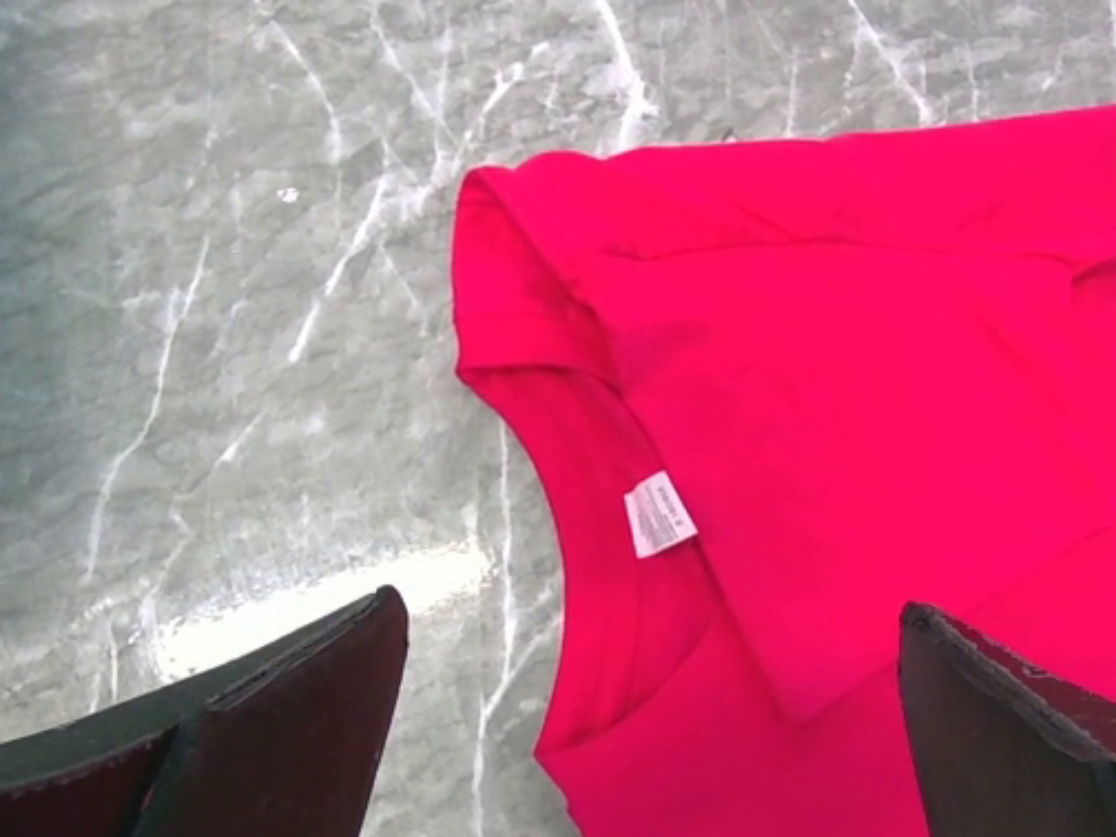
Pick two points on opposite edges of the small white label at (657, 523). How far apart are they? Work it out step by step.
Actual size ≈ 2.6 cm
Edge pixels: (638, 485), (669, 546)
Size in pixels = √((669 − 638)² + (546 − 485)²) = 68 px
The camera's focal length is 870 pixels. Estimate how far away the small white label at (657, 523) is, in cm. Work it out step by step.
Depth = focal length × actual size ÷ size in pixels = 870 × 2.6 ÷ 68 = 33.3 cm
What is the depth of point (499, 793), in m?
0.309
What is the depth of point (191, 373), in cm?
31.4
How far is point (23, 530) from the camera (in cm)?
29.7
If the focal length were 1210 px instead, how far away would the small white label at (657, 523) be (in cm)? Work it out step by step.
Depth = focal length × actual size ÷ size in pixels = 1210 × 2.6 ÷ 68 = 46.3 cm
